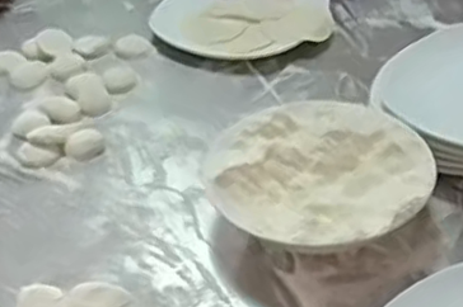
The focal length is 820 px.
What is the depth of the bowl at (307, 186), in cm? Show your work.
Endpoints: (204, 177), (437, 177)
Actual span ≈ 18.5 cm
Span in pixels = 437 − 204 = 233 px
Distance = focal length × actual span / span in pixels = 820 × 18.5 / 233 = 65.1 cm
